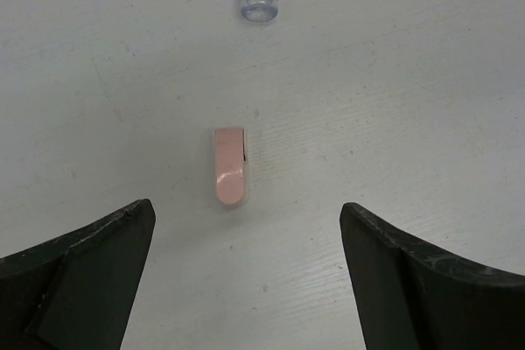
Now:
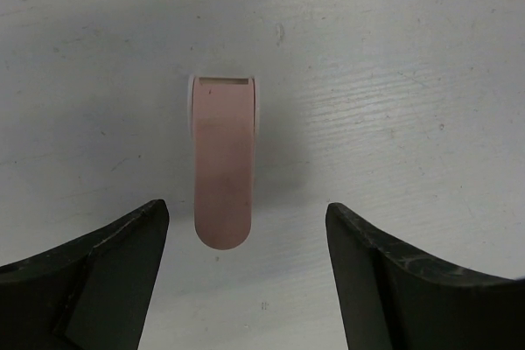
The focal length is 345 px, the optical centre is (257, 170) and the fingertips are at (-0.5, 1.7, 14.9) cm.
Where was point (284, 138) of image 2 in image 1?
[263, 165]
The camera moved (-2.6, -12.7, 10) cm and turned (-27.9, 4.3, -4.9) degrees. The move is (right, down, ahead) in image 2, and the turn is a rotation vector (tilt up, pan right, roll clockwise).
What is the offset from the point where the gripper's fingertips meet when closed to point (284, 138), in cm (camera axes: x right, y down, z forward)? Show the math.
In image 1: (263, 165)
Lens distortion: small
With the camera's turn undone = (263, 165) rotated by (27.9, -4.3, 4.9) degrees = (244, -20)
Parallax in y = -20 − 138 = -158 px
Pixels from centre = -20 − 170 = -190 px
Depth = (focal length × move down − pixels from centre × move ahead) / parallax = (345 × (-12.7) − (-190) × 10) / (-158) = (-4381.5 − (-1900)) / (-158) = -2481.5 / (-158) = 15.7 cm
Right of the camera = (x − centre x) × depth / focal length = (284 − 257) × 15.7 / 345 = 1.2 cm
Down from the camera = (y − centre y) × depth / focal length = (138 − 170) × 15.7 / 345 = -1.5 cm
From the fingertips = (right, down, depth) − fingertips = (1.2, -1.5, 15.7) − (-0.5, 1.7, 14.9) = (1.7, -3.2, 0.8) cm
Between the fingers? no
